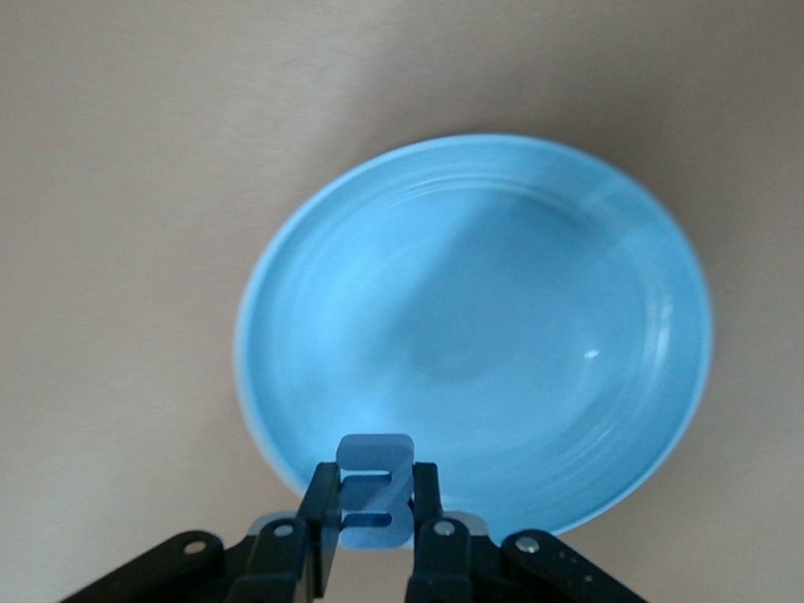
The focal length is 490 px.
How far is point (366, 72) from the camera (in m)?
0.186
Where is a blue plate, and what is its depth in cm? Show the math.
Location: (484, 295)
Opposite edges: (253, 274), (703, 385)
Size in pixels = √((703 − 253)² + (385 − 274)²) = 463 px
Real size ≈ 19.4 cm
Depth = focal length × real size / size in pixels = 490 × 19.4 / 463 = 20.5 cm
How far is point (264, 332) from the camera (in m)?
0.207
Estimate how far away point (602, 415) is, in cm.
22.9
